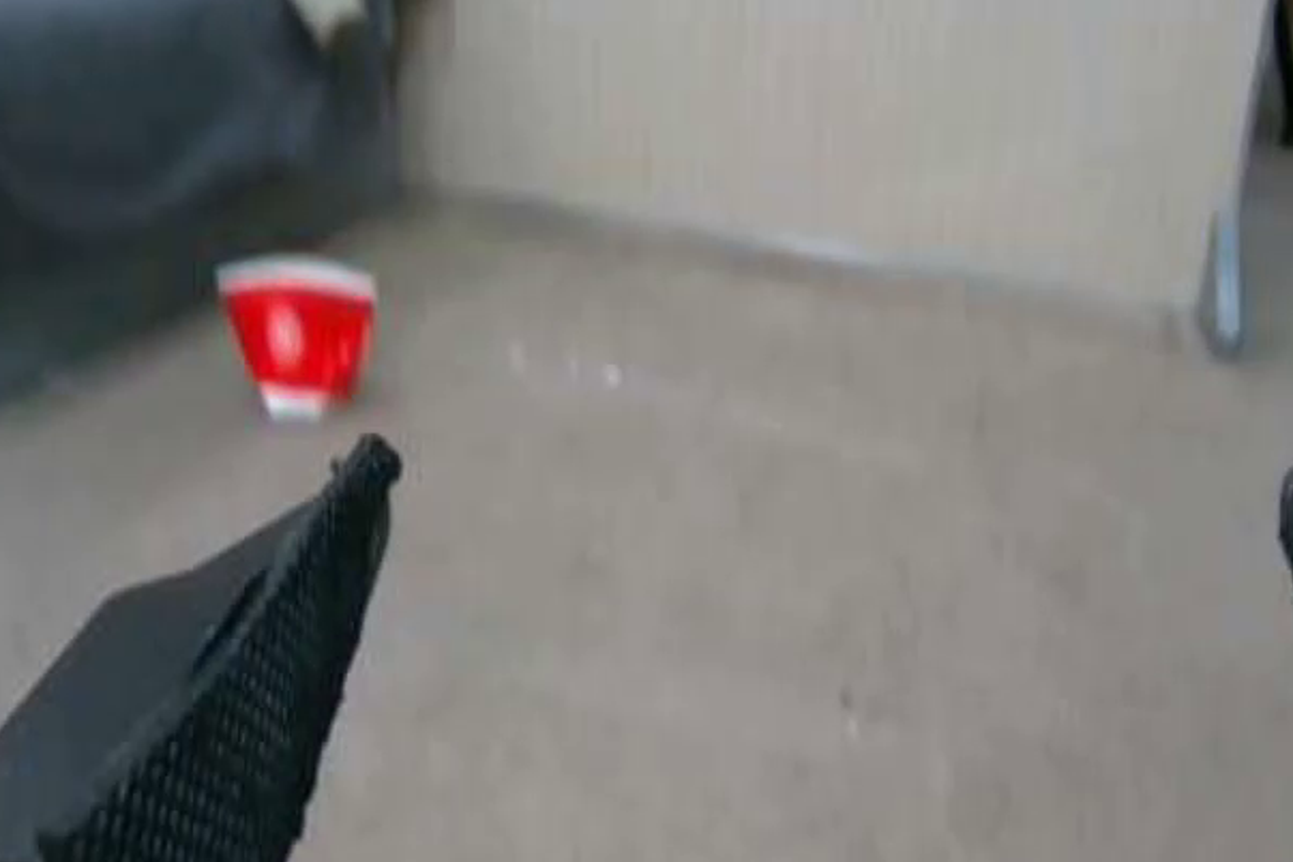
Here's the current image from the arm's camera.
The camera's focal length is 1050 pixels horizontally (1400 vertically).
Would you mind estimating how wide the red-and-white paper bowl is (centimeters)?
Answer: Width-wise, the red-and-white paper bowl comes in at 12.5 centimeters.
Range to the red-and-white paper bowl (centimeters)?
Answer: Relative to the camera, the red-and-white paper bowl sits at a depth of 99.7 centimeters.
